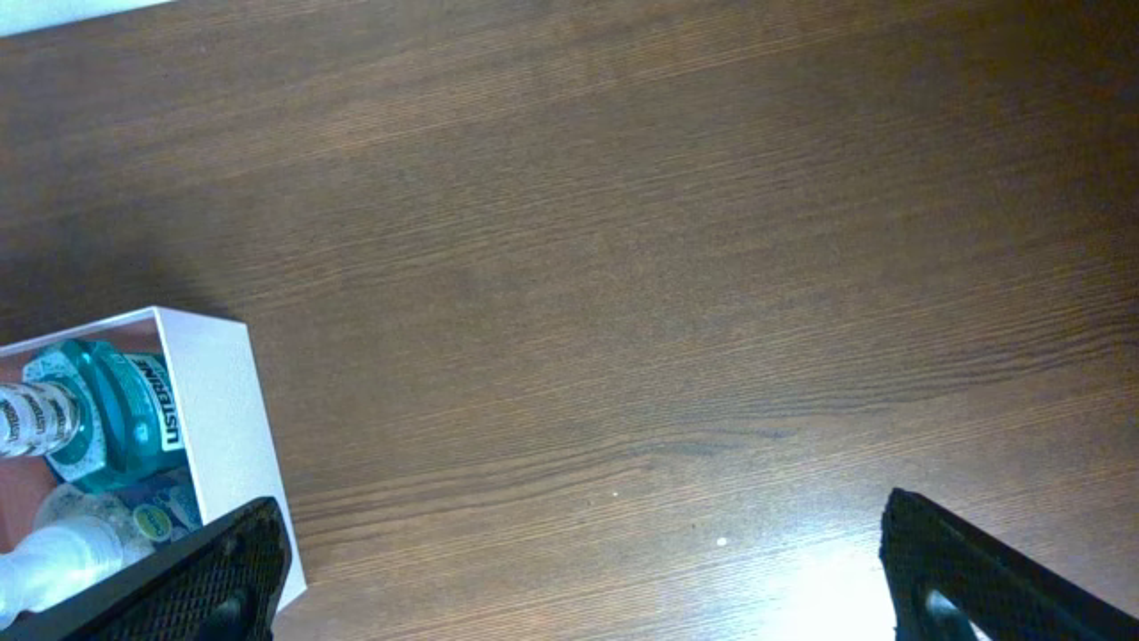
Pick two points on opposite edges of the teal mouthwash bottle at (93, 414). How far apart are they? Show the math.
Actual size ≈ 7.4 cm
Edge pixels: (93, 342), (93, 492)
Apparent size = 492 - 342 = 150 px
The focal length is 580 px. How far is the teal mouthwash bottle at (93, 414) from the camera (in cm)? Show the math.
Depth = focal length * actual size / apparent size = 580 * 7.4 / 150 = 28.6 cm
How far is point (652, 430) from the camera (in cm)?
40.2
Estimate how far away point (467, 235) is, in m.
0.418
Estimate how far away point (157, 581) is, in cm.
6.6
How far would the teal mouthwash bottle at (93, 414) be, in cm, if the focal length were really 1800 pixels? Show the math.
Depth = focal length * actual size / apparent size = 1800 * 7.4 / 150 = 88.8 cm
